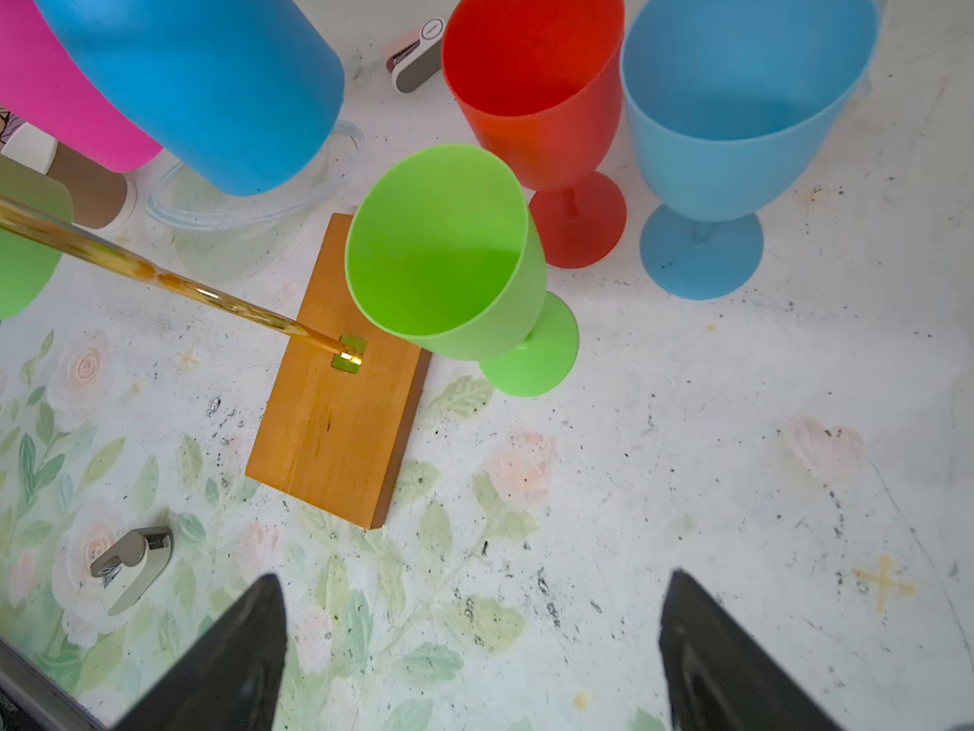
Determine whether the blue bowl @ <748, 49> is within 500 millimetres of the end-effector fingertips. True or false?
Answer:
true
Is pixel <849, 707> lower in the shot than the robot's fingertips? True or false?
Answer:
true
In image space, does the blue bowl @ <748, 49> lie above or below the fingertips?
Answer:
above
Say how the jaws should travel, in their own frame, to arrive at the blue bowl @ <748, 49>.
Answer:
130 millimetres right, 92 millimetres up, 188 millimetres forward
